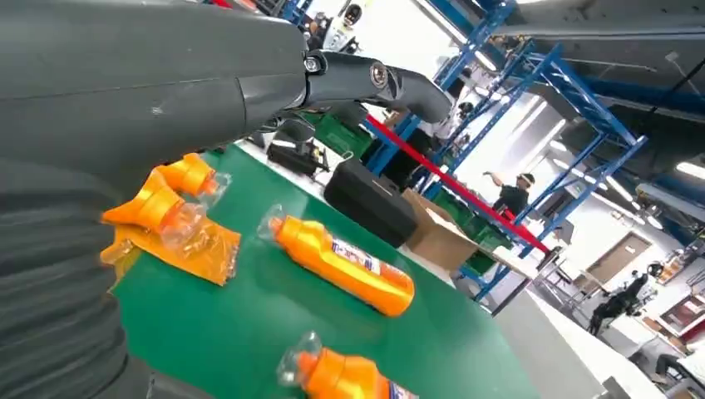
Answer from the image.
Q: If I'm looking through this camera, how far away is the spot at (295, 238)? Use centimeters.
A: 57
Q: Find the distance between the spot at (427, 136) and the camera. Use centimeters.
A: 262
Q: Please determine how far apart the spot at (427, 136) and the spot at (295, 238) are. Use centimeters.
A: 220
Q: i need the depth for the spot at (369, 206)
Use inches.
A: 36
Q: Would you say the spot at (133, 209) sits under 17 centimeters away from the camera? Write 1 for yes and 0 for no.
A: 0
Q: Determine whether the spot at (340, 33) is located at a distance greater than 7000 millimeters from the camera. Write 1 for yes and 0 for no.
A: 0
